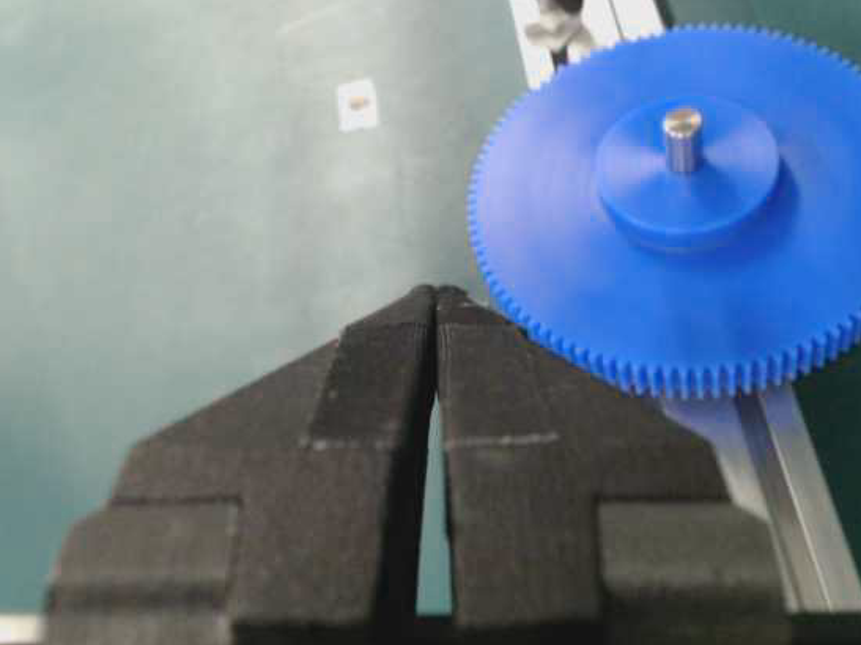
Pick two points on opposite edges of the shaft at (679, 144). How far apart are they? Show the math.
Actual span ≈ 2.1 cm
Opposite edges: (676, 170), (685, 107)
Apparent span = √((685 - 676)² + (170 - 107)²) = 64 px
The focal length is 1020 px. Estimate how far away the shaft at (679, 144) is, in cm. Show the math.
Distance from the camera = focal length × actual span / apparent span = 1020 × 2.1 / 64 = 33.5 cm
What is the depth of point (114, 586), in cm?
8.0
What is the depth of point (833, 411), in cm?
33.4
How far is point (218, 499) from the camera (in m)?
0.087
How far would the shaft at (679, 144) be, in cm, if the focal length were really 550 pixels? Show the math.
Distance from the camera = focal length × actual span / apparent span = 550 × 2.1 / 64 = 18.0 cm
